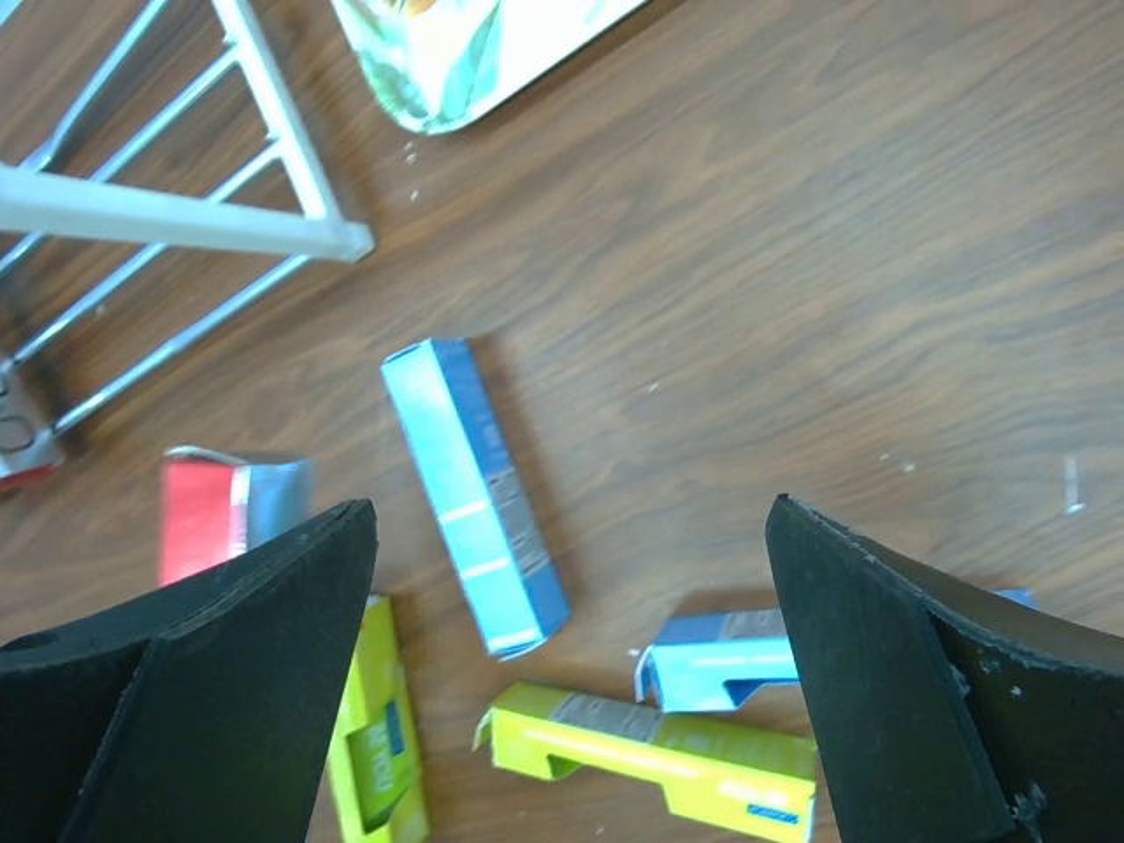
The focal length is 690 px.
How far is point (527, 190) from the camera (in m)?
0.347
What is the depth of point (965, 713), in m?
0.075
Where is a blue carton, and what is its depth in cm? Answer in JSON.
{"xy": [478, 499], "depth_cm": 33.8}
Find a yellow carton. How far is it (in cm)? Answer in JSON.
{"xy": [734, 777], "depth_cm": 31.0}
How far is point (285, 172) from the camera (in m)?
0.400
